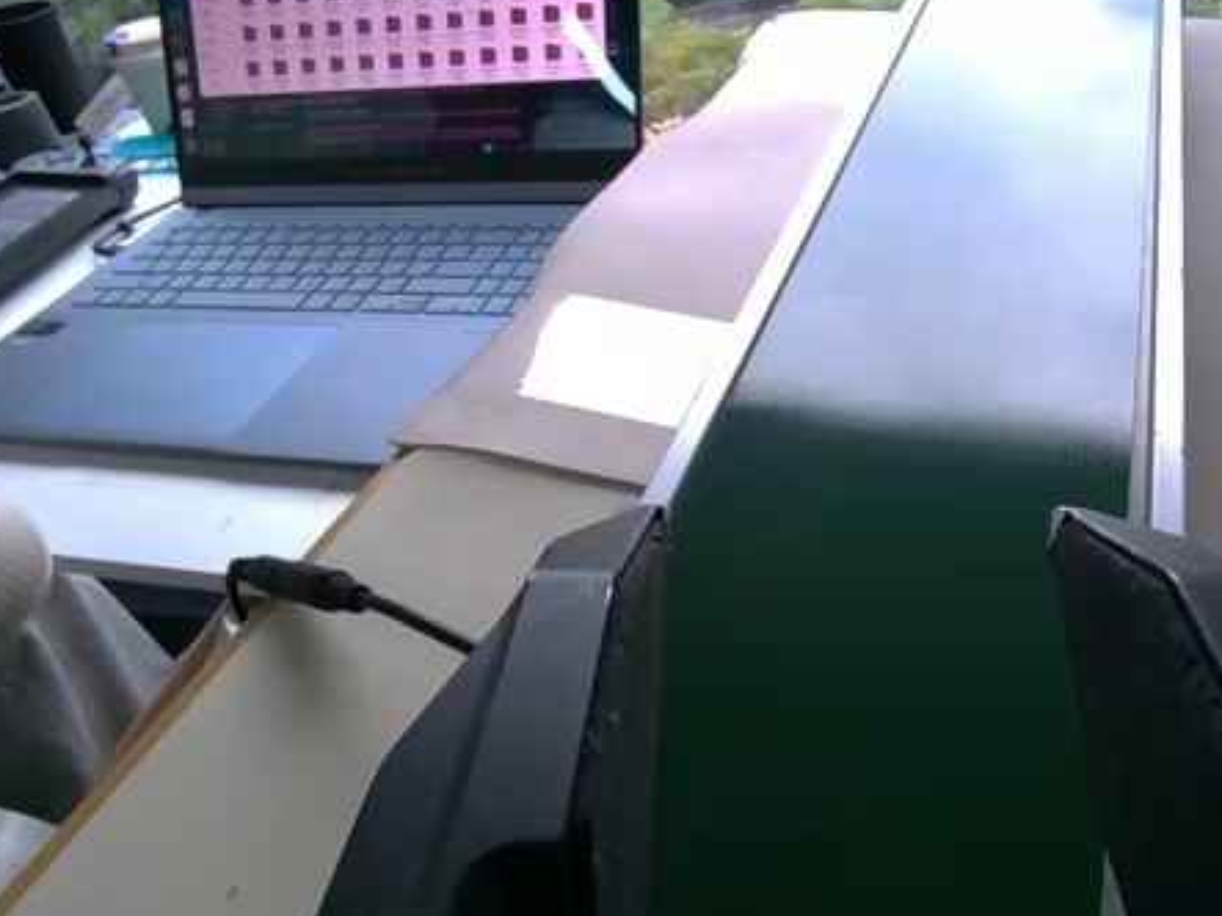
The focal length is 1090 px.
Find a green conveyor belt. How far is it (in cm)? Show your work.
Location: (933, 404)
Edges: (692, 453), (1130, 487)
Apparent size = √((1130 − 692)² + (487 − 453)²) = 439 px
True size ≈ 7.3 cm
Distance from the camera = focal length × true size ÷ apparent size = 1090 × 7.3 ÷ 439 = 18.1 cm
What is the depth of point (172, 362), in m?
0.51
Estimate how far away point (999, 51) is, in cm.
30.1
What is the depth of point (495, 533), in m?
0.29
